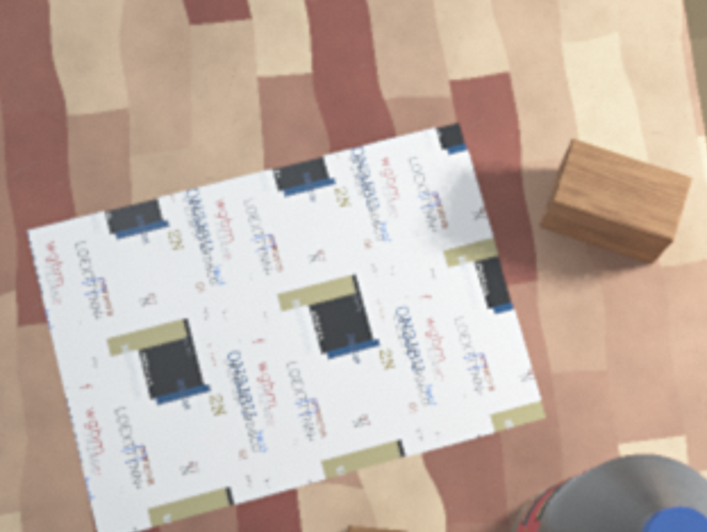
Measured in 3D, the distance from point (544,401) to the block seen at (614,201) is 14.2 cm.
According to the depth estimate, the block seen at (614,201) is 85.1 cm from the camera.
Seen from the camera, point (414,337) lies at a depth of 90.5 cm.
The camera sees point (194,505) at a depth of 88.3 cm.
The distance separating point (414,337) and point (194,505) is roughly 17.9 cm.
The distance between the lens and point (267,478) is 88.6 cm.
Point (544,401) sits 89.4 cm from the camera.
